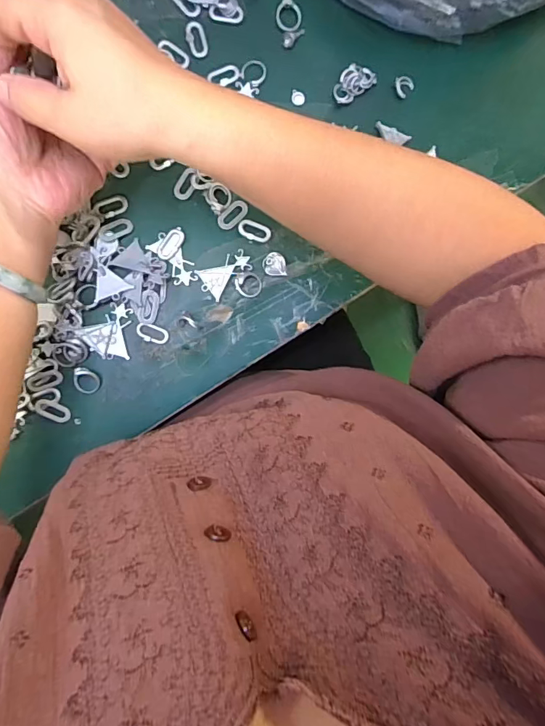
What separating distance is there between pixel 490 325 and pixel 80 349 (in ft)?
0.946

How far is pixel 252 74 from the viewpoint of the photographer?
342 millimetres

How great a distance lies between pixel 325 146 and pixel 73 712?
0.899 ft

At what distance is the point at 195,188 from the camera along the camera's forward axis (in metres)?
0.343

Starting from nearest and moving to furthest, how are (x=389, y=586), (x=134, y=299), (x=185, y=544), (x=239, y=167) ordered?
(x=389, y=586), (x=185, y=544), (x=239, y=167), (x=134, y=299)

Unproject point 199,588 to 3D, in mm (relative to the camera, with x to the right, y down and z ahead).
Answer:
(-32, 99, 189)

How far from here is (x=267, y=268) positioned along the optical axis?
1.150 feet

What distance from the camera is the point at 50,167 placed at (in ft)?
0.860

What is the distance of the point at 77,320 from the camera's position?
0.338m

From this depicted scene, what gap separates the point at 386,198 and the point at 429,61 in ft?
0.671

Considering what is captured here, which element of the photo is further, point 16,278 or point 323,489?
point 16,278

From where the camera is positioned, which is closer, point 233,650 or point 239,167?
point 233,650

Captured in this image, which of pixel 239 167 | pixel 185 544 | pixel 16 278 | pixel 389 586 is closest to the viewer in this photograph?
pixel 389 586

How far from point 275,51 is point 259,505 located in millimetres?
343

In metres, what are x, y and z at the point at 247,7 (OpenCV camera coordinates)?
(-0.020, -0.279, 0.338)

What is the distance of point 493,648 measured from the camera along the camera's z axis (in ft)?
0.503

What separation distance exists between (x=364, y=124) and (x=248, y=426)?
266 mm

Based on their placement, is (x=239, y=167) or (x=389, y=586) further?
(x=239, y=167)

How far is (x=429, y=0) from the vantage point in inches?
12.24

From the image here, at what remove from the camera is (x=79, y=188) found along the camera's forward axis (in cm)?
27.4

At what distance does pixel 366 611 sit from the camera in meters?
0.181

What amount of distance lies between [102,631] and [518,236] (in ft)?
0.915

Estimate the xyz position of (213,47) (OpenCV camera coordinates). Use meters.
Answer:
(-0.046, -0.248, 0.339)
